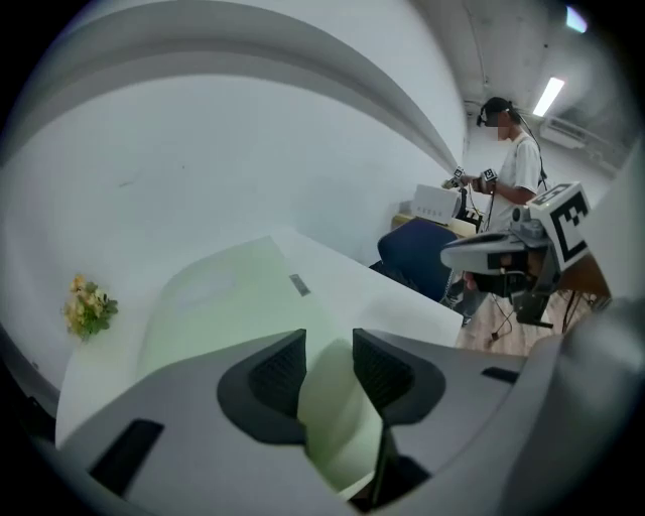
nearer the camera? point 426,152 or point 259,266 Answer: point 259,266
Who's farther from the camera here, point 224,161 or point 288,192? Answer: point 288,192
Say the depth of point 427,190. No need to be exact. Answer: 90 cm
How far does the camera sit from point 297,117? No need to be exact. Answer: 42 cm
Checking: how far is point 286,128 from my camera right now? No need to be exact. Answer: 42 cm
How distant is point 286,128 from point 427,190? No need to be exact. Answer: 99 cm
How far would I have to move to get from point 297,117 to point 288,192 in a straight line? No need to be exact. Answer: 28 cm
